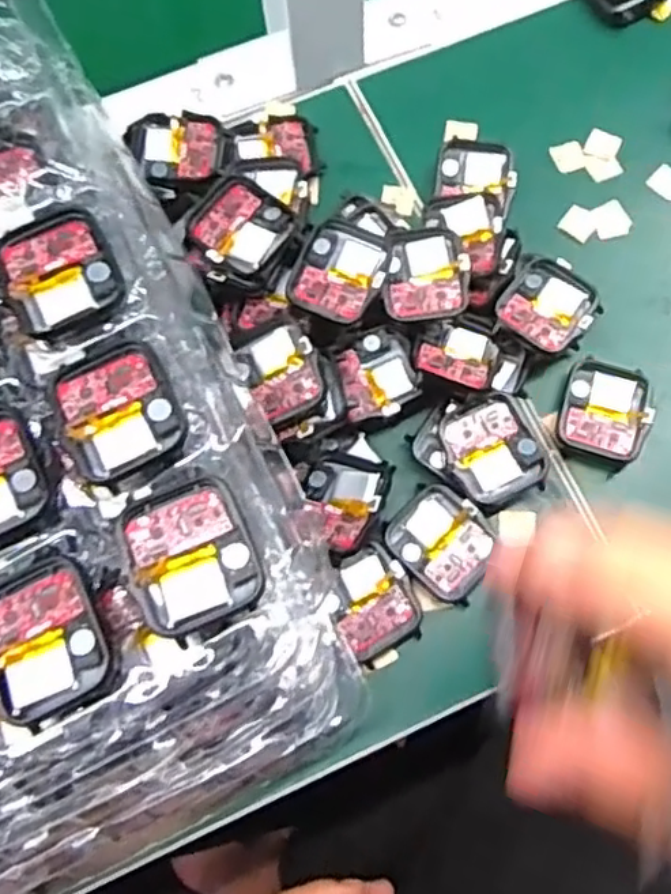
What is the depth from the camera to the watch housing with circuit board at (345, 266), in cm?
34.3
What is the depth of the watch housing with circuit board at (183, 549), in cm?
24.4
